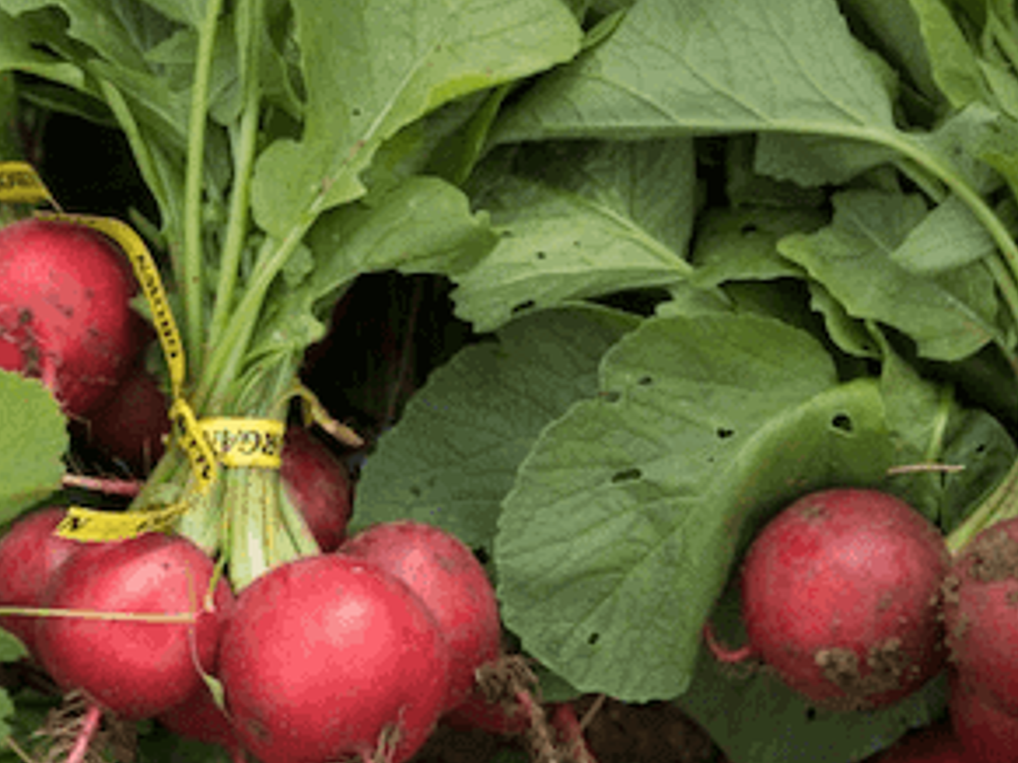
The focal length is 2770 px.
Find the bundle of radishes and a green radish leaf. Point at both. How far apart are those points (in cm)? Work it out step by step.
Bundle of radishes: at (1016, 670), depth ≈ 47.6 cm
Green radish leaf: at (669, 491), depth ≈ 50.9 cm
Difference in the image plane ≈ 6.2 cm
Depth difference = 50.9 − 47.6 = 3.3 cm
Straight-line distance = √(difference in the image plane² + depth difference²) = √(6.2² + 3.3²) = 7.0 cm
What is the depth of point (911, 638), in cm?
49.2
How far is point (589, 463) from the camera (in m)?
0.508
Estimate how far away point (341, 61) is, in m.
0.496
